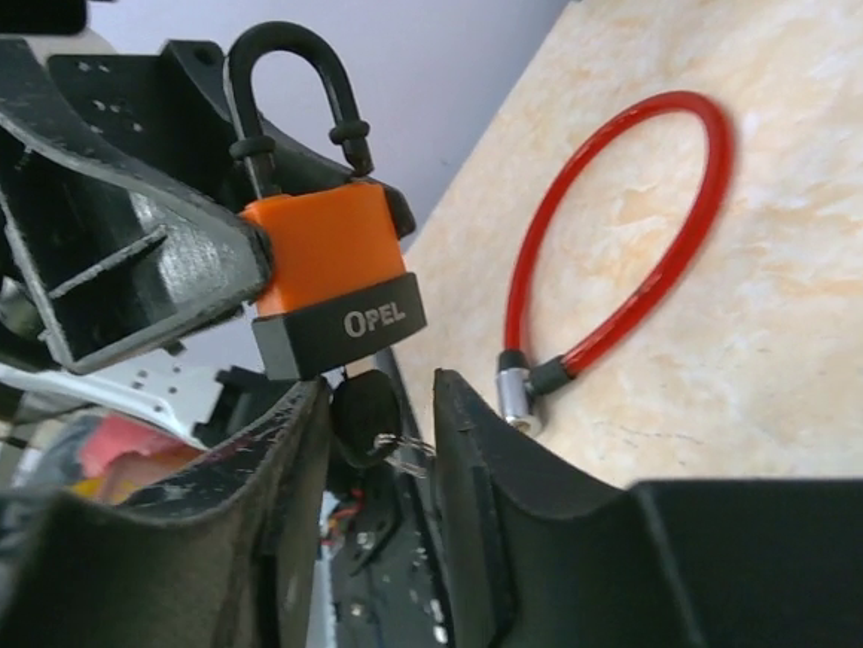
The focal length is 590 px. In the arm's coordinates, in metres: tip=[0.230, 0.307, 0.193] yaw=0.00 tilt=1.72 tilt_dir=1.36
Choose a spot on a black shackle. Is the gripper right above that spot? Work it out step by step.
Black shackle: pixel (267, 37)
Where the gripper would land: (385, 379)
Offset right in the picture: about 0.043 m, ignoring height (the point only appears left of the landing spot because of the viewpoint)
Offset up in the picture: about 0.039 m
Picture right, in the arm's axes = (cos(yaw), sin(yaw)) = (cos(0.00), sin(0.00)) = (1.000, 0.000)
Picture up, in the arm's axes = (-sin(yaw), cos(yaw)) = (0.000, 1.000)
Move = offset right * picture right + offset up * picture up = 0.043 * (1.000, 0.000) + 0.039 * (0.000, 1.000) = (0.043, 0.039) m
New position = tip + move = (0.230, 0.307) + (0.043, 0.039) = (0.273, 0.346) m
Distance to move = sqrt(0.043^2 + 0.039^2) = 0.058 m
Lined up (within 0.02 m)? 0.058 >= 0.02, so no
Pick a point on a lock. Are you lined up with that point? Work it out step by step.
Lock: pixel (338, 301)
Where the gripper would land: (385, 379)
Offset right in the picture: about 0.012 m, ignoring height (the point only appears left of the landing spot because of the viewpoint)
Offset up in the picture: about 0.002 m
Picture right, in the arm's axes = (cos(yaw), sin(yaw)) = (cos(0.00), sin(0.00)) = (1.000, 0.000)
Picture up, in the arm's axes = (-sin(yaw), cos(yaw)) = (0.000, 1.000)
Move = offset right * picture right + offset up * picture up = 0.012 * (1.000, 0.000) + 0.002 * (0.000, 1.000) = (0.012, 0.002) m
New position = tip + move = (0.230, 0.307) + (0.012, 0.002) = (0.242, 0.309) m
Distance to move = sqrt(0.012^2 + 0.002^2) = 0.012 m
Lined up (within 0.02 m)? 0.012 < 0.02, so yes
